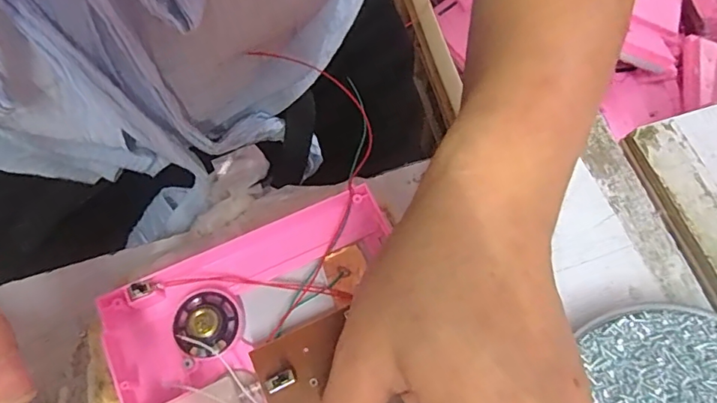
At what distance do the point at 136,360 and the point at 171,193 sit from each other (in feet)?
0.51

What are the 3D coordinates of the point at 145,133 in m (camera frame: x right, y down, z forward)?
(-0.108, -0.034, 0.258)

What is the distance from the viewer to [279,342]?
0.22 m

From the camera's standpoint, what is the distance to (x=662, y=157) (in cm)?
29.0

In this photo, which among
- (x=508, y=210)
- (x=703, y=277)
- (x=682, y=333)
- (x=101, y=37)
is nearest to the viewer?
(x=508, y=210)

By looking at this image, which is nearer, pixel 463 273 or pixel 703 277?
pixel 463 273

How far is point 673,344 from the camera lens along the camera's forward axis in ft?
0.79

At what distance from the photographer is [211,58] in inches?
9.94

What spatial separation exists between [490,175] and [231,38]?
149 millimetres

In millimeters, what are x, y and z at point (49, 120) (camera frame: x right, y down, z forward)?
(-156, -41, 258)

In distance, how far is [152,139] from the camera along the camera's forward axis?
261 mm

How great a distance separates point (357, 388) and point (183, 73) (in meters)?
0.17

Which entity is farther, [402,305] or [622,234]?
[622,234]

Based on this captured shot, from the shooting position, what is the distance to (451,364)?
143mm

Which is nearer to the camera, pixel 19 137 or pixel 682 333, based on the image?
pixel 682 333

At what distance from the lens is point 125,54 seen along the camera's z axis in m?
0.22

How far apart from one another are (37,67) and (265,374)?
169mm

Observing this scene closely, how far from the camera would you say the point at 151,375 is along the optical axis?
8.81 inches

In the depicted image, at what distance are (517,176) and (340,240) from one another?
0.10 metres

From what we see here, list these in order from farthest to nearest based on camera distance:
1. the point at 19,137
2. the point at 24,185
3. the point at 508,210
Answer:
the point at 24,185 > the point at 19,137 > the point at 508,210

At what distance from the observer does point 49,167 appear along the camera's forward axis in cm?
33.2

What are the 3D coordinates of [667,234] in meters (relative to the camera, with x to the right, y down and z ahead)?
(0.172, 0.018, 0.284)

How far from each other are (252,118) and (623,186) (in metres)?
0.23
